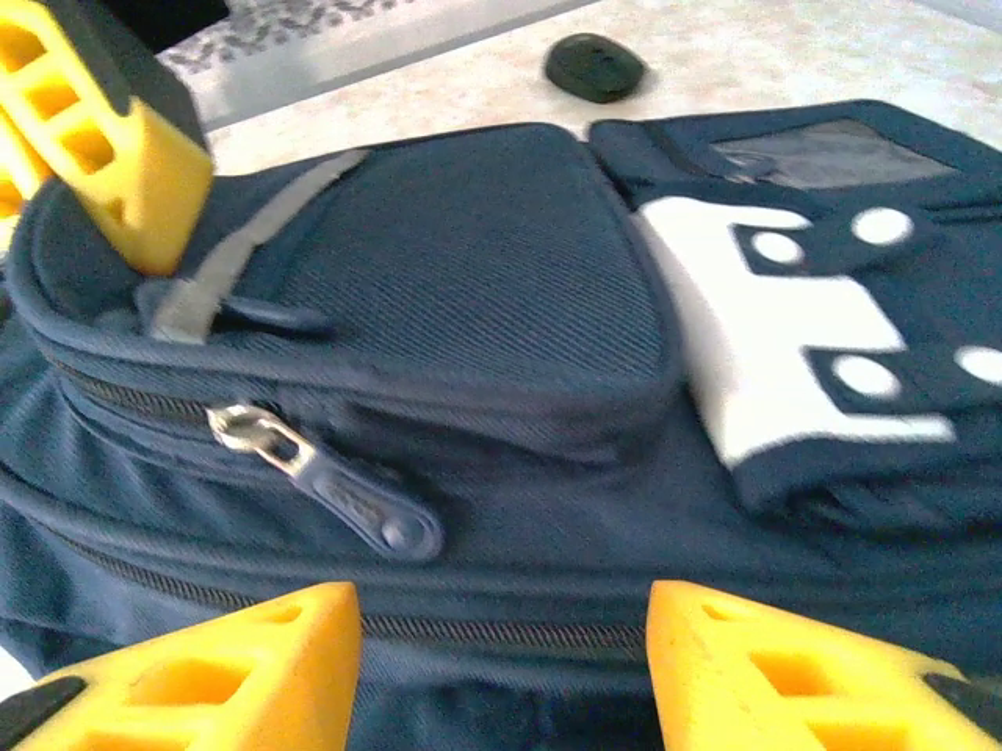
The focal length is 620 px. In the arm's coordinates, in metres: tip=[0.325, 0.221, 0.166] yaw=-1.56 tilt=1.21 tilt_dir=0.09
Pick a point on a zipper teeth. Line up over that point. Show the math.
Zipper teeth: pixel (623, 640)
Spot straight below the gripper: (544, 699)
Gap right in the picture ~ 0.018 m
Gap up in the picture ~ 0.008 m
Picture right, in the arm's axes = (cos(yaw), sin(yaw)) = (cos(-1.56), sin(-1.56)) = (0.011, -1.000)
Picture up, in the arm's axes = (-sin(yaw), cos(yaw)) = (1.000, 0.011)
Move = gap right * picture right + gap up * picture up = 0.018 * (0.011, -1.000) + 0.008 * (1.000, 0.011) = (0.008, -0.018) m
New position = tip + move = (0.325, 0.221) + (0.008, -0.018) = (0.333, 0.203) m
Length of the move = sqrt(0.008**2 + (-0.018)**2) = 0.01970 m
Lined up to begin with (within 0.02 m)? 0.01970 < 0.02, so yes
